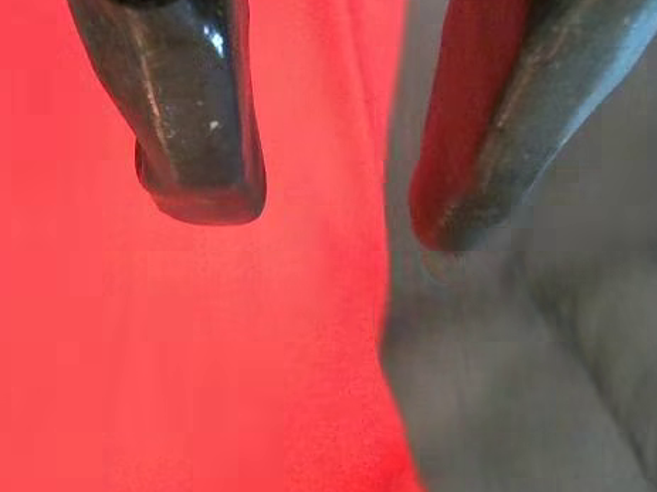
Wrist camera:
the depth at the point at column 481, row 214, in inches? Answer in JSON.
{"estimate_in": 3.3}

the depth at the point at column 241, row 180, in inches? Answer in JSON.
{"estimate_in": 3.0}

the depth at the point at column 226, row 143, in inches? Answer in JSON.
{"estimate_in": 2.6}

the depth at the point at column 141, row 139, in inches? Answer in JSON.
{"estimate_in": 2.6}

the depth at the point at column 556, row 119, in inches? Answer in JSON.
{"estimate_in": 2.6}

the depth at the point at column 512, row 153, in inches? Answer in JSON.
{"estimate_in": 2.8}

